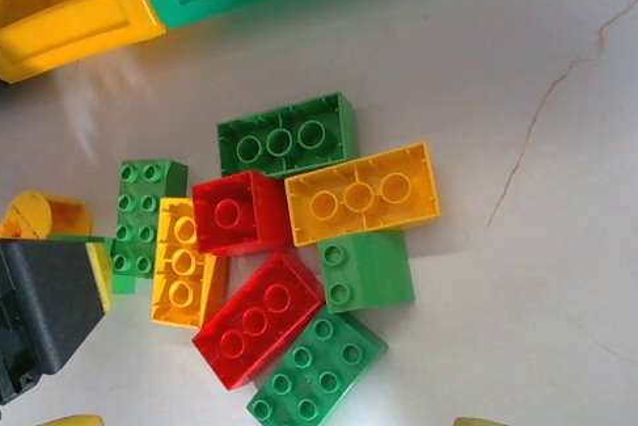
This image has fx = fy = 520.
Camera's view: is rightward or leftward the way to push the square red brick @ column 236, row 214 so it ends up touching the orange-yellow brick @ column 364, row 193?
rightward

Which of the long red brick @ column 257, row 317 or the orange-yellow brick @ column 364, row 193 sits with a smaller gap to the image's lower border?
the long red brick

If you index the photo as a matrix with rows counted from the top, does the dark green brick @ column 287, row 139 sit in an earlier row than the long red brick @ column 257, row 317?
yes

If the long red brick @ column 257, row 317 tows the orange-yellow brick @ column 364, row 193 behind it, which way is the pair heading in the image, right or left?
left

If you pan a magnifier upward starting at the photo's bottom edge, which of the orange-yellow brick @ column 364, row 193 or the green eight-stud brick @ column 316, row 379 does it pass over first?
the green eight-stud brick

